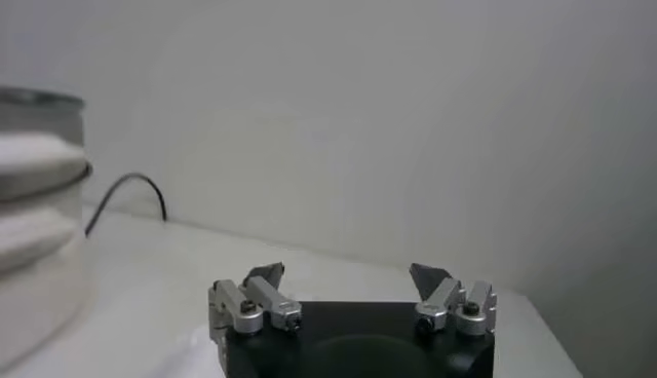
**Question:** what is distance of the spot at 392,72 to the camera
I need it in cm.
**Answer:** About 48.2cm

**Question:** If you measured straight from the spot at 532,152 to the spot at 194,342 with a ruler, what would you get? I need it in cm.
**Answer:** About 48.8cm

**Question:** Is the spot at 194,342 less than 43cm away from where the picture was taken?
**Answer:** Yes

